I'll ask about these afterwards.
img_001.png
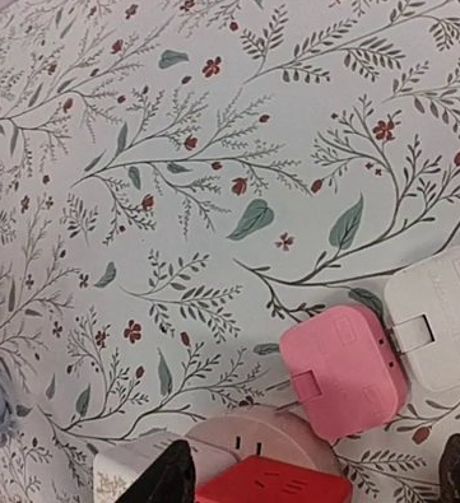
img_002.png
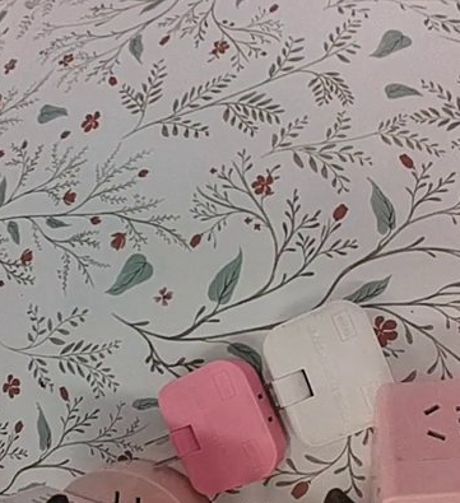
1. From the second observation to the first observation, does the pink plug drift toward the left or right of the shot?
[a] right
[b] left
[a] right
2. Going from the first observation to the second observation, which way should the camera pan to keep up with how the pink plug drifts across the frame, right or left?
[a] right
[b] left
[b] left
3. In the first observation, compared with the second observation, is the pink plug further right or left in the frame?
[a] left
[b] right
[b] right
